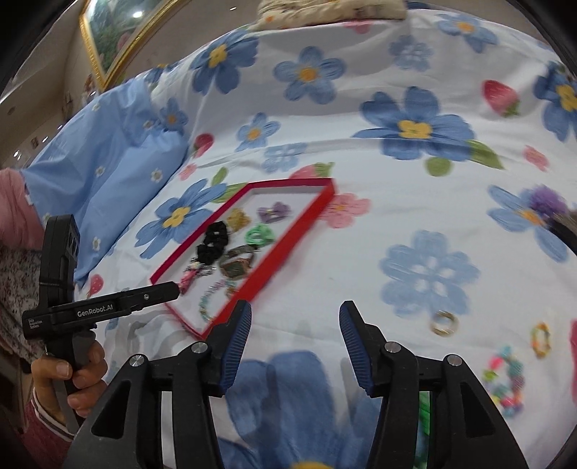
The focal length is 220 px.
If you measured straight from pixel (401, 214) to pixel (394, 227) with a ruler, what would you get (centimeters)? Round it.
3 centimeters
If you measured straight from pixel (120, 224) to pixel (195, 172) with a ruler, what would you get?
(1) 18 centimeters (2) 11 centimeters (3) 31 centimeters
3
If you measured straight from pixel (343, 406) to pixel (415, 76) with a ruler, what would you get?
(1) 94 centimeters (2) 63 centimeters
2
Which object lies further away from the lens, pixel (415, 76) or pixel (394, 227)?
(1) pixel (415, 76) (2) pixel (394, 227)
1
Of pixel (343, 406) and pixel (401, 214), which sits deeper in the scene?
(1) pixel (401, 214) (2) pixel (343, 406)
1
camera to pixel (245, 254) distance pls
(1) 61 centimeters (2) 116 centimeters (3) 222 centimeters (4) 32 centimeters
4
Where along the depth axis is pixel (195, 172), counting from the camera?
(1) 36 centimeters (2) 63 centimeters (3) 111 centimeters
2
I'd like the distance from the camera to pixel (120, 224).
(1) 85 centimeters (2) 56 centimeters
2
